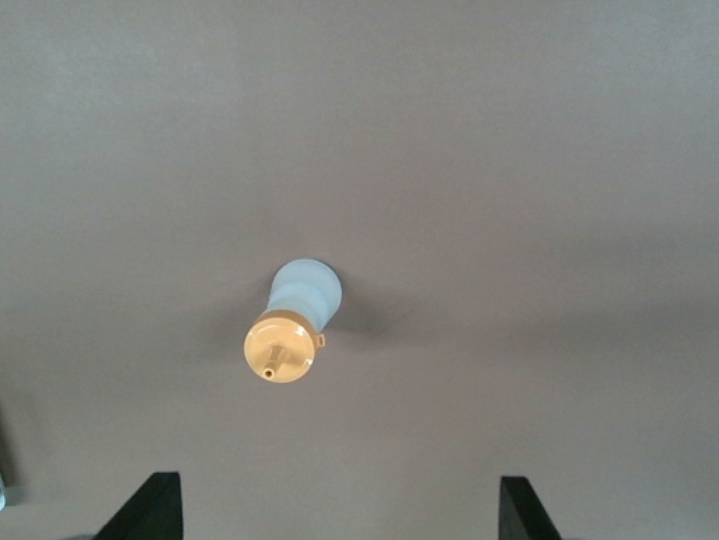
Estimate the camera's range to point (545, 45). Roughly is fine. Estimated at 19 in.
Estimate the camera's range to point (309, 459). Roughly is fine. Estimated at 24 in.
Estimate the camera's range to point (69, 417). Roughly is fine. Estimated at 24 in.
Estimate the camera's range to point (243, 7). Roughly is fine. Estimated at 20 in.
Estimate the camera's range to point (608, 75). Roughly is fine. Estimated at 19 in.
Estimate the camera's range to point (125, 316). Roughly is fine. Estimated at 23 in.
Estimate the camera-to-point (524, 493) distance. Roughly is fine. 5 in from the camera.
